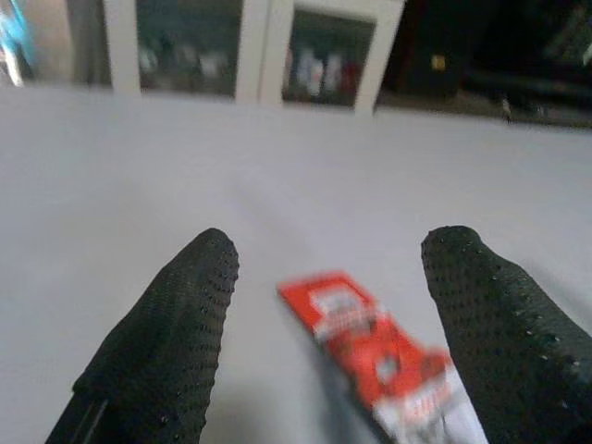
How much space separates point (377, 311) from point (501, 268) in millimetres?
139

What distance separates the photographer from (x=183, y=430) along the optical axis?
0.07 m

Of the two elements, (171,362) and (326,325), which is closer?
(171,362)

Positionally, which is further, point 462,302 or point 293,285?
point 293,285

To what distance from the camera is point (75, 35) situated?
0.98 metres

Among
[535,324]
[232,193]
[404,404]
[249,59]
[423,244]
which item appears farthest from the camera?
[249,59]

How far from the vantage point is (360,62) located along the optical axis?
1005 millimetres

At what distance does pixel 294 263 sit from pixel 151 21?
84.2cm

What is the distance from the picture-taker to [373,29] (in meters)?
0.96

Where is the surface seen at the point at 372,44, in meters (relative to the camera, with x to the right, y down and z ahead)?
(0.193, -0.469, 0.982)

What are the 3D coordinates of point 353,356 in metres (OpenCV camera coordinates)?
(0.026, 0.061, 0.174)

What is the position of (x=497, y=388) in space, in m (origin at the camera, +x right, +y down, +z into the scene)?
(0.036, 0.030, 0.069)

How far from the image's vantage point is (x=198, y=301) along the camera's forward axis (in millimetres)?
74

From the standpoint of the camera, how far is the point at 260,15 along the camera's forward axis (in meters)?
0.88

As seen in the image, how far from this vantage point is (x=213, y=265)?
0.09 metres

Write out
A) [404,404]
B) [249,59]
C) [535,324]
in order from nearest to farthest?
[535,324] < [404,404] < [249,59]

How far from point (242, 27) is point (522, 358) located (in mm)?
974

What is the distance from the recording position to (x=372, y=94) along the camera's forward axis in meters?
1.05

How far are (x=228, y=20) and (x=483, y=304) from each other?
38.14 inches

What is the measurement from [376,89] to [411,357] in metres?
0.99

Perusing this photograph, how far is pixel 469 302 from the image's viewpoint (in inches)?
3.11

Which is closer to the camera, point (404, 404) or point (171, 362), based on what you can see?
point (171, 362)
